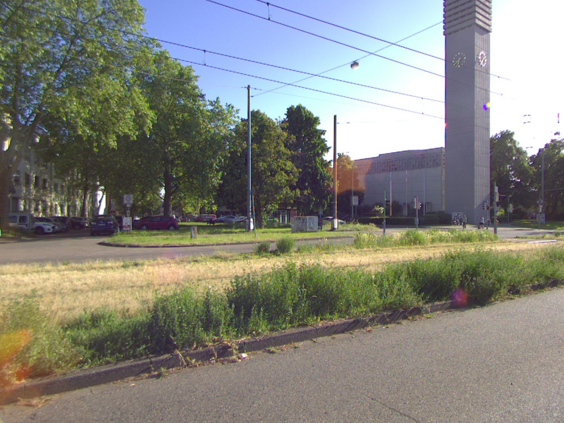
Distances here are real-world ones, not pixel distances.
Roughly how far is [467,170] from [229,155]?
38.0m

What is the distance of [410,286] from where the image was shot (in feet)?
21.8

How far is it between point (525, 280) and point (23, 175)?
5467 cm

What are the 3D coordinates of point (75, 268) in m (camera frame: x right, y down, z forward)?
(-5.09, 1.34, 9.78)

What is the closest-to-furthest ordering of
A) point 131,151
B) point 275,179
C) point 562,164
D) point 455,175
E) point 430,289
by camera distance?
1. point 430,289
2. point 275,179
3. point 131,151
4. point 455,175
5. point 562,164

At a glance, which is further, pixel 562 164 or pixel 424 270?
pixel 562 164

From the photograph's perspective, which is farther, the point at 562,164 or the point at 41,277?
the point at 562,164

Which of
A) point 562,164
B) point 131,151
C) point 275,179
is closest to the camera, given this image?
point 275,179

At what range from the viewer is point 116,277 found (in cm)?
810

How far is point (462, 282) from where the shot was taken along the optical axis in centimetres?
696

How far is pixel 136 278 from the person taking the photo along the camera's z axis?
8135mm

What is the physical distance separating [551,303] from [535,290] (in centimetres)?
124

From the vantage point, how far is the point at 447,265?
740cm

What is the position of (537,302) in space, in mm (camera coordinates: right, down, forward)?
(4237, 1457, 6670)

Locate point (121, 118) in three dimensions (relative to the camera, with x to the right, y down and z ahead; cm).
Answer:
(-1197, -665, 2954)

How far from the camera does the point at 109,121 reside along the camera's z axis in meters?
32.7

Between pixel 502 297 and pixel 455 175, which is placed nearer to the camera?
pixel 502 297

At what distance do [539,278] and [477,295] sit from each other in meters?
2.52

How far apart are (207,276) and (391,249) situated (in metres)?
8.49

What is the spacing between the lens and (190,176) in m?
49.1

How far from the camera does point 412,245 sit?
16463mm

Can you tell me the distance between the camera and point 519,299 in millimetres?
7004

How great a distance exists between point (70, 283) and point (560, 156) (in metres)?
84.6
